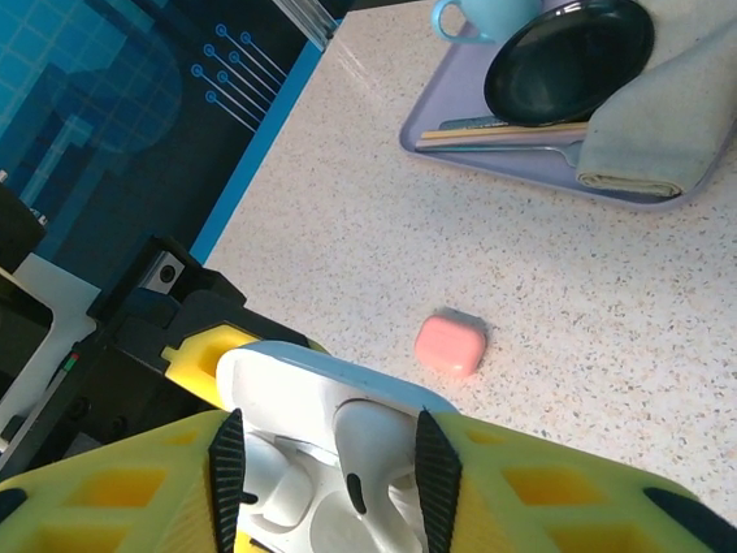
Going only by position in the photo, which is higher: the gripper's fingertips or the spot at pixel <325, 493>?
the gripper's fingertips
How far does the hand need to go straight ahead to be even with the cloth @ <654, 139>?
~11.9 inches
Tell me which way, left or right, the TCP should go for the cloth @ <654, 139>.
right
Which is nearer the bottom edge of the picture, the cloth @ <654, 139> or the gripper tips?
the gripper tips
